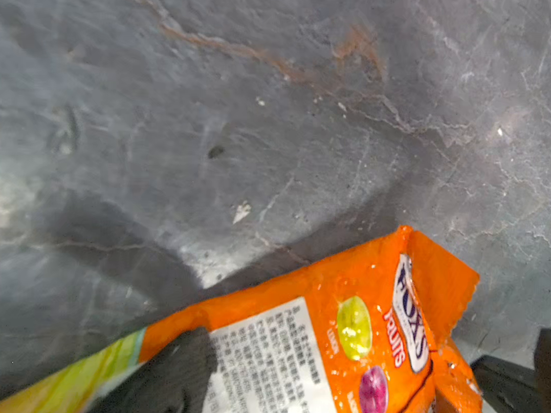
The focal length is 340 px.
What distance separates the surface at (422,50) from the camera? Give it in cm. I'd estimate 10.4 cm.
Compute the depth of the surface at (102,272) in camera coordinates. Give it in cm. Roughly 10.6 cm from the viewpoint.
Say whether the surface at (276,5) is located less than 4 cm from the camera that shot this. no
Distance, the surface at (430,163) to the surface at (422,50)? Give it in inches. It comes to 1.6 in.
